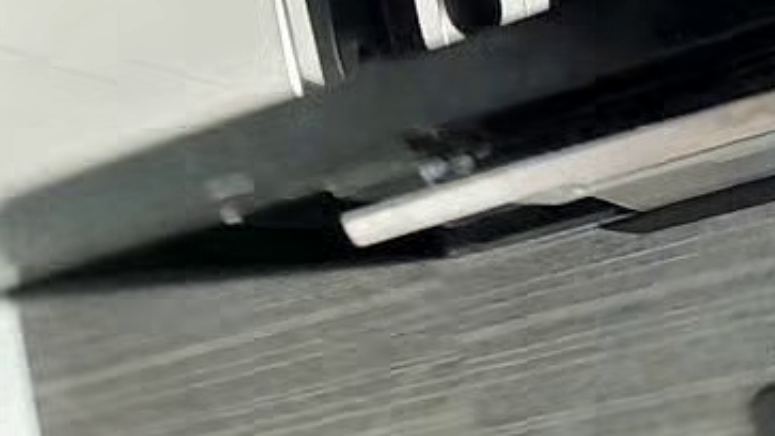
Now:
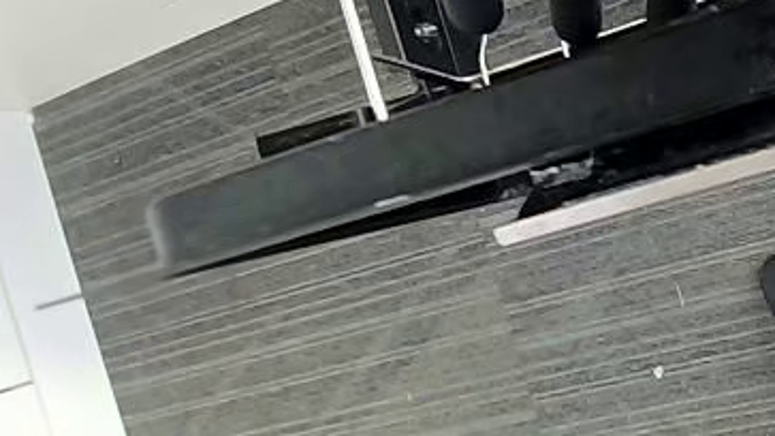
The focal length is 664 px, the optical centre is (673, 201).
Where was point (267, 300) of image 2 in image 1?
[224, 414]
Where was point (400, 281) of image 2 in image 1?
[367, 398]
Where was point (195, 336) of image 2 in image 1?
out of view
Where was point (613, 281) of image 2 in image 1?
[595, 407]
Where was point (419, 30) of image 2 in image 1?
moved
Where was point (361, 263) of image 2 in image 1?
[327, 378]
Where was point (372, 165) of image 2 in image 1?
moved
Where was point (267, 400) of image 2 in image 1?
out of view
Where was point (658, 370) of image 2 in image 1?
out of view
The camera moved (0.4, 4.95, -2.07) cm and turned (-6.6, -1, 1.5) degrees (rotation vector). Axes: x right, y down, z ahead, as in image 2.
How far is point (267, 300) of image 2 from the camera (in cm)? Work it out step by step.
In image 1: (224, 414)
Lens distortion: small
With the camera's turn undone = (224, 414) rotated by (6.6, 1, -1.5) degrees = (258, 341)
Disparity in y = 341 - 300 = 41 px
Pixels from centre = 341 - 201 = 140 px
Depth = (focal length * move down - pixels from centre * move ahead) / disparity = (664 * 4.95 - 140 * (-2.07)) / 41 = (3286.8 - (-289.8)) / 41 = 3576.6 / 41 = 87.2 cm
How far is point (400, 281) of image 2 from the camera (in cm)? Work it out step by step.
In image 1: (367, 398)
Lens distortion: small
With the camera's turn undone = (367, 398) rotated by (6.6, 1, -1.5) degrees = (393, 323)
Disparity in y = 323 - 281 = 42 px
Pixels from centre = 323 - 201 = 122 px
Depth = (focal length * move down - pixels from centre * move ahead) / disparity = (664 * 4.95 - 122 * (-2.07)) / 42 = (3286.8 - (-252.54)) / 42 = 3539.34 / 42 = 84.3 cm
